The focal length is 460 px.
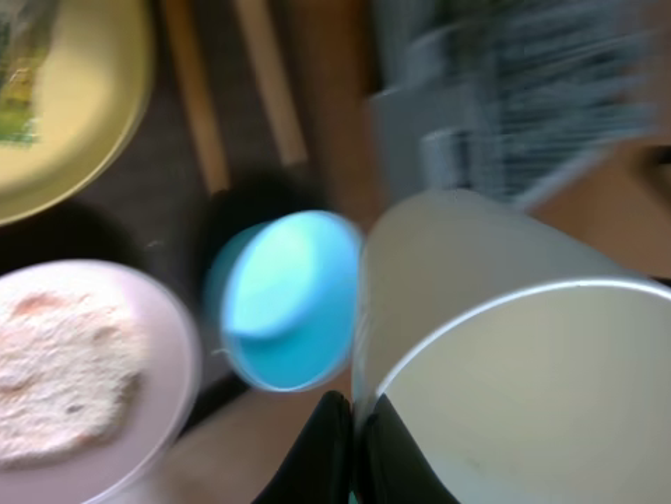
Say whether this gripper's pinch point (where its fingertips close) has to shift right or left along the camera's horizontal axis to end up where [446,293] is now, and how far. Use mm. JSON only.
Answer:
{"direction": "right", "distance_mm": 19}

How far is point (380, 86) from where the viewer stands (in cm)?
37.5

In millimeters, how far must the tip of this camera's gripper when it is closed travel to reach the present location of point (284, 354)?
241

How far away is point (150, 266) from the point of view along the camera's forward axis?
0.274 m

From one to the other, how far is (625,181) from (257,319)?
2.428 ft

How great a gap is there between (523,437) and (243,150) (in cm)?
24.4

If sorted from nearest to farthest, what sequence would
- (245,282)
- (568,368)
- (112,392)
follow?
1. (568,368)
2. (112,392)
3. (245,282)

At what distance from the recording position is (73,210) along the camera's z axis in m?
0.242

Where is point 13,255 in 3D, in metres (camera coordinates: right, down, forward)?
(-0.159, 0.002, 0.227)

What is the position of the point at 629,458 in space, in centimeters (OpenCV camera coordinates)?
(7.6, 5.3, 11.3)

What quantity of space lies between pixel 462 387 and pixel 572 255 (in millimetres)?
69

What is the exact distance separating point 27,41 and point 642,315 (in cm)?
27.2

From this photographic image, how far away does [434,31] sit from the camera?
0.325 meters

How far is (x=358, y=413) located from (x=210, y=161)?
0.802 feet

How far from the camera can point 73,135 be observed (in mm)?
233

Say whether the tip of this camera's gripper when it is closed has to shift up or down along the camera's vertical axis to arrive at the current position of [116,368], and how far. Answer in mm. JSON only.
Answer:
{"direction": "down", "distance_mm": 31}

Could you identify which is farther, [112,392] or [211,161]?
[211,161]

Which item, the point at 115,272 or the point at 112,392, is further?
the point at 112,392

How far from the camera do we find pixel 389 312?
0.093 meters

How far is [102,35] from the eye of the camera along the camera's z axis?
0.769 ft

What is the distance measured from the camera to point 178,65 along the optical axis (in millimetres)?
269

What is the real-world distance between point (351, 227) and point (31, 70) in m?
0.243

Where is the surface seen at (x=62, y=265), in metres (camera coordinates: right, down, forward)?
(-0.124, 0.006, 0.209)

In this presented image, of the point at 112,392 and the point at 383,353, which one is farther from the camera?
the point at 112,392

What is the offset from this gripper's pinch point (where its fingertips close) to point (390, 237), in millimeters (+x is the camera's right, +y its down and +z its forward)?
(13, -38, 30)

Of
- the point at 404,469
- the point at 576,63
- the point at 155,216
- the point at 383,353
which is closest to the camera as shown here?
the point at 404,469

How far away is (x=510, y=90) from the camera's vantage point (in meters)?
0.534
